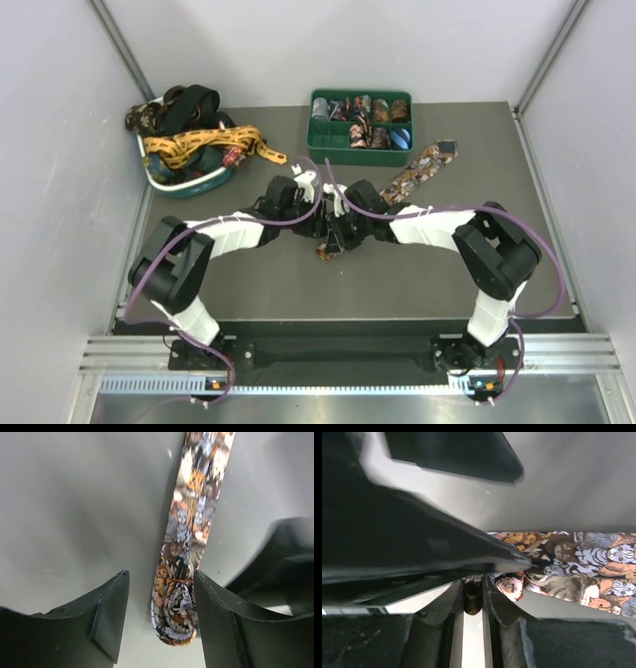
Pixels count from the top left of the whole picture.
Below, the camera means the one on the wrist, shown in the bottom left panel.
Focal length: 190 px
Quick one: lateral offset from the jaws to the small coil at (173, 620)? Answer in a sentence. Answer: I'd say 12 mm to the right.
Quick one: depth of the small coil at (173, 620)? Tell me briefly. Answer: 168 mm, roughly.
